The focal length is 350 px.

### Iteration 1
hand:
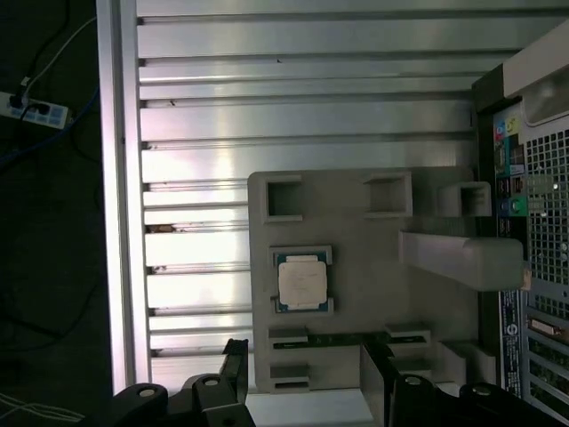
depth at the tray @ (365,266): 13 inches
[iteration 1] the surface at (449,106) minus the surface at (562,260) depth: 3 inches

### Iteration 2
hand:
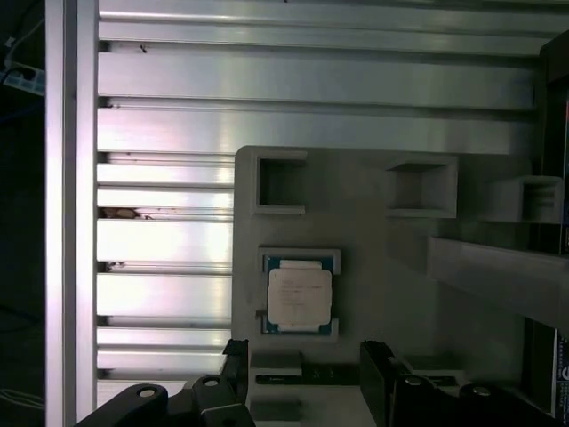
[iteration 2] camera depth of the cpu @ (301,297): 9 inches
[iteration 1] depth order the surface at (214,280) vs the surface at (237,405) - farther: the surface at (214,280)
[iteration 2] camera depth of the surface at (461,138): 10 inches
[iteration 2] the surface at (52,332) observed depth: 10 inches
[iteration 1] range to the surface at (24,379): 45 inches
